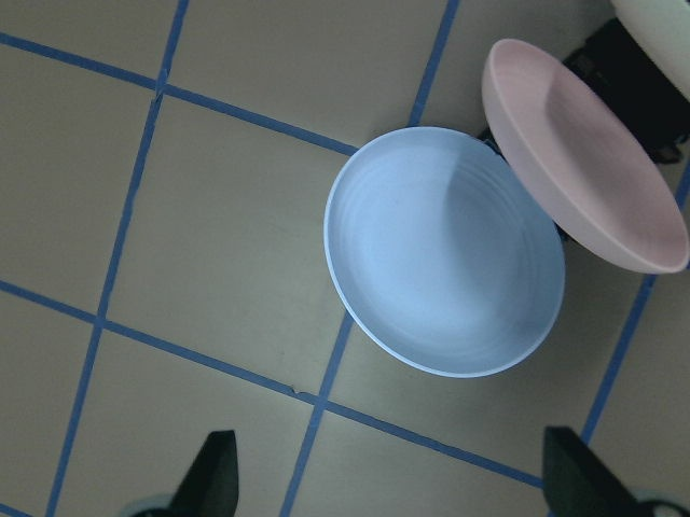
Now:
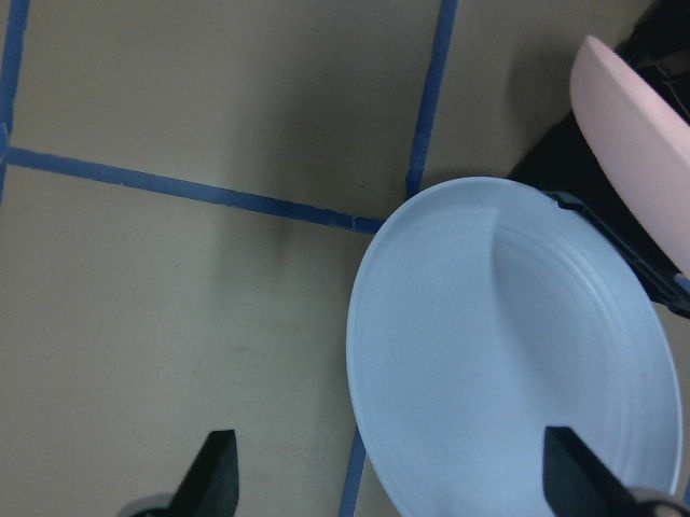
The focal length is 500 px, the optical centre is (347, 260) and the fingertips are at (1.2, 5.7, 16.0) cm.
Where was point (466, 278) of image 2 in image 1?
[426, 194]
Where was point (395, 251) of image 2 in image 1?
[376, 167]
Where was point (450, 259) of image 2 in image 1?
[417, 180]
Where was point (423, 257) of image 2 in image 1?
[397, 176]
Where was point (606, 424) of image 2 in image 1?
[508, 307]
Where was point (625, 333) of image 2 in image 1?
[538, 255]
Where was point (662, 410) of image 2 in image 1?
[547, 308]
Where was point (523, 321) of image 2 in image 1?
[463, 230]
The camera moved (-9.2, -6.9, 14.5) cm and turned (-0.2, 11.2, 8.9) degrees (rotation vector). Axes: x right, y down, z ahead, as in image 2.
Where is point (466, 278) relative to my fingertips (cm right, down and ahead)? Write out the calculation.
In image 1: (426, 194)
Lens distortion: small
With the camera's turn undone = (426, 194) rotated by (0.2, -11.2, -8.9) degrees = (317, 189)
Disparity in x = 317 - 466 = -149 px
Pixels from centre = 317 - 347 = -30 px
Depth = (focal length * move right - pixels from centre * move ahead) / disparity = (500 * (-9.2) - (-30) * 14.5) / (-149) = (-4600 - (-435)) / (-149) = -4165 / (-149) = 28.0 cm
Right of the camera = (x - centre x) * depth / focal length = (466 - 347) * 28.0 / 500 = 6.7 cm
Down from the camera = (y - centre y) * depth / focal length = (278 - 260) * 28.0 / 500 = 1.0 cm
Offset = (right, down, depth) - fingertips = (6.7, 1.0, 28.0) - (1.2, 5.7, 16.0) = (5.5, -4.7, 12.0) cm
Would closing now pinch that exact spot? no
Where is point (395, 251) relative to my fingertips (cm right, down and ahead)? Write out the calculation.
In image 1: (376, 167)
Lens distortion: small
With the camera's turn undone = (376, 167) rotated by (0.2, -11.2, -8.9) degrees = (263, 168)
Disparity in x = 263 - 395 = -132 px
Pixels from centre = 263 - 347 = -84 px
Depth = (focal length * move right - pixels from centre * move ahead) / disparity = (500 * (-9.2) - (-84) * 14.5) / (-132) = (-4600 - (-1218)) / (-132) = -3382 / (-132) = 25.6 cm
Right of the camera = (x - centre x) * depth / focal length = (395 - 347) * 25.6 / 500 = 2.5 cm
Down from the camera = (y - centre y) * depth / focal length = (251 - 260) * 25.6 / 500 = -0.5 cm
Offset = (right, down, depth) - fingertips = (2.5, -0.5, 25.6) - (1.2, 5.7, 16.0) = (1.3, -6.2, 9.6) cm
Would closing now pinch that exact spot? no
